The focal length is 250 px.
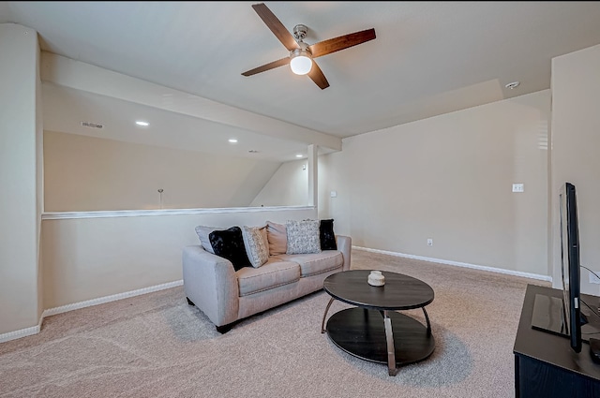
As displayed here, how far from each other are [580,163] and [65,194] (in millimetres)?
6775

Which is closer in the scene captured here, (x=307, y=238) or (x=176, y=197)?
(x=307, y=238)

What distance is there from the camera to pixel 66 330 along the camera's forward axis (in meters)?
2.07

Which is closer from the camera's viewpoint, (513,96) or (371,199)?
(513,96)

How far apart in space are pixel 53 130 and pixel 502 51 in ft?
18.1

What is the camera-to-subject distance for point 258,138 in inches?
170

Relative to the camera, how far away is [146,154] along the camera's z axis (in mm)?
4527

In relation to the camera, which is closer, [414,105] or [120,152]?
[414,105]

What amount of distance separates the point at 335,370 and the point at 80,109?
3690 millimetres

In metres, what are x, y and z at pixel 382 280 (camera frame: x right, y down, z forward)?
(0.64, 0.63, 1.96)

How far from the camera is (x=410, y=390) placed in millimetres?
1409

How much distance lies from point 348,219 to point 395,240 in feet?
3.65

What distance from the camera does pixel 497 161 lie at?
3.53 meters

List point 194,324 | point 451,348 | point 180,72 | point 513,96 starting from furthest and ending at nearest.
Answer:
point 513,96, point 180,72, point 194,324, point 451,348

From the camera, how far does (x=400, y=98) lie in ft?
10.9

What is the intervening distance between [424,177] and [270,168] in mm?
4030

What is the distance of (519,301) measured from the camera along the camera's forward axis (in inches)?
101

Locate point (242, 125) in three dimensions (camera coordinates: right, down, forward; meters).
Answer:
(-0.83, -1.07, 3.65)

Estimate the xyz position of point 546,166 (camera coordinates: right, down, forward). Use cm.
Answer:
(306, -41, 314)

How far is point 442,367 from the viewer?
1.59 metres

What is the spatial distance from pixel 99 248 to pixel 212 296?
60.3 inches

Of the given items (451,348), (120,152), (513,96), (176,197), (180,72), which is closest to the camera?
(451,348)

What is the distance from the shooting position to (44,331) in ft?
6.73
